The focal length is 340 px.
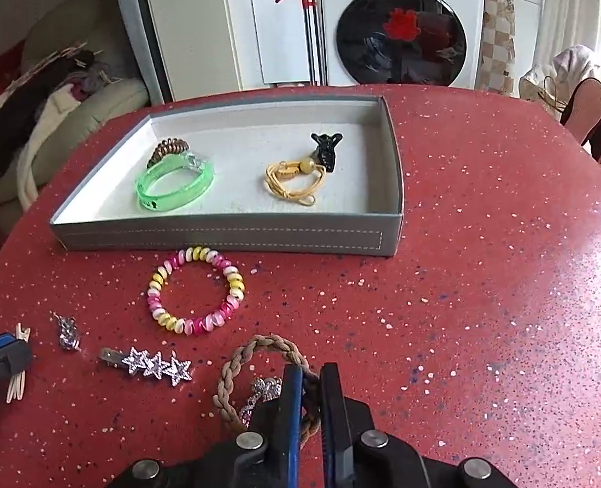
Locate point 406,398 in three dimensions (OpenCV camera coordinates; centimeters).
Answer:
(5.4, 7.7, 15.0)

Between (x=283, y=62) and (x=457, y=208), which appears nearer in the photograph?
(x=457, y=208)

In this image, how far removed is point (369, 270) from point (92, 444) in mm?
204

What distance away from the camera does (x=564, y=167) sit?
0.30 meters

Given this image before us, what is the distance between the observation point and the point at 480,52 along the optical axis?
1057 millimetres

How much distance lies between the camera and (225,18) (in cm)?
85.4

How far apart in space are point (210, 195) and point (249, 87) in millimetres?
1014

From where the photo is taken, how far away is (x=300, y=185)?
27.9 centimetres

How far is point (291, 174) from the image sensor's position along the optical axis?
0.931ft

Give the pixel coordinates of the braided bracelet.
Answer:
[257, 382]

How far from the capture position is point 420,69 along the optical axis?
1128 mm

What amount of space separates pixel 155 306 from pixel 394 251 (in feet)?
0.52

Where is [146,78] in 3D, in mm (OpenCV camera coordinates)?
(-552, -620, 1030)

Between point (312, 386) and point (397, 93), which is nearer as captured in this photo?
point (312, 386)

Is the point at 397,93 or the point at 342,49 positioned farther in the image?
the point at 342,49

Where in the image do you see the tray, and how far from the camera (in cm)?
(228, 239), 22.5 cm

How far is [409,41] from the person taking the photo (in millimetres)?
1055

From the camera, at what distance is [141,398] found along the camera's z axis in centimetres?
16.2

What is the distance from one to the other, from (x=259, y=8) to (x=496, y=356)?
137.8cm
